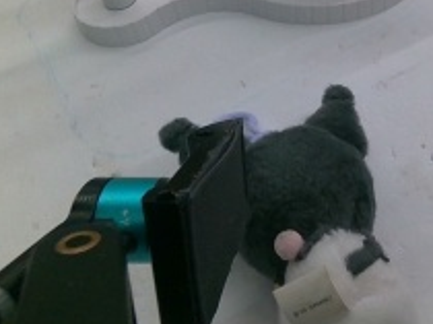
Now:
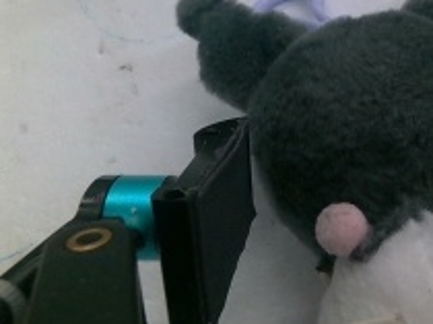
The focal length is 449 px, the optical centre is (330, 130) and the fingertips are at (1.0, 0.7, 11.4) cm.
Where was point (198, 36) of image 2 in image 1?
[178, 150]
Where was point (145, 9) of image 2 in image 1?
[126, 133]
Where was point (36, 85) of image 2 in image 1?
[43, 194]
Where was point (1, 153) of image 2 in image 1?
[17, 247]
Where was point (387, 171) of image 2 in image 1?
[309, 211]
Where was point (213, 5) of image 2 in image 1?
[185, 130]
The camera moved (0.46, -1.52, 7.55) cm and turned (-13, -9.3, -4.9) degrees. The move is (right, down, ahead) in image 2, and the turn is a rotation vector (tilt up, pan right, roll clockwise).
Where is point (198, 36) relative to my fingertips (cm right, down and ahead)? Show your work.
In image 1: (178, 150)
Lens distortion: small
With the camera's turn undone = (178, 150) rotated by (13, 9.3, 4.9) degrees = (257, 39)
Parallax in x = 257 - 198 = 59 px
Pixels from centre = 257 - 330 = -73 px
Depth = (focal length * move right - pixels from centre * move ahead) / parallax = (449 * 0.46 - (-73) * 7.55) / 59 = (206.54 - (-551.15)) / 59 = 757.69 / 59 = 12.8 cm
Right of the camera = (x - centre x) * depth / focal length = (198 - 330) * 12.8 / 449 = -3.8 cm
Down from the camera = (y - centre y) * depth / focal length = (36 - 130) * 12.8 / 449 = -2.7 cm
Offset = (right, down, depth) - fingertips = (-3.8, -2.7, 12.8) - (1.0, 0.7, 11.4) = (-4.8, -3.4, 1.4) cm
Would closing now pinch that exact spot? no
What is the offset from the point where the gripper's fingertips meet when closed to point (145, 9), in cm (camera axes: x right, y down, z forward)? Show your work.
In image 1: (126, 133)
Lens distortion: small
With the camera's turn undone = (126, 133) rotated by (13, 9.3, 4.9) degrees = (209, 18)
Parallax in x = 209 - 145 = 64 px
Pixels from centre = 209 - 330 = -121 px
Depth = (focal length * move right - pixels from centre * move ahead) / parallax = (449 * 0.46 - (-121) * 7.55) / 64 = (206.54 - (-913.55)) / 64 = 1120.09 / 64 = 17.5 cm
Right of the camera = (x - centre x) * depth / focal length = (145 - 330) * 17.5 / 449 = -7.2 cm
Down from the camera = (y - centre y) * depth / focal length = (9 - 130) * 17.5 / 449 = -4.7 cm
Offset = (right, down, depth) - fingertips = (-7.2, -4.7, 17.5) - (1.0, 0.7, 11.4) = (-8.2, -5.4, 6.1) cm
Would closing now pinch that exact spot? no
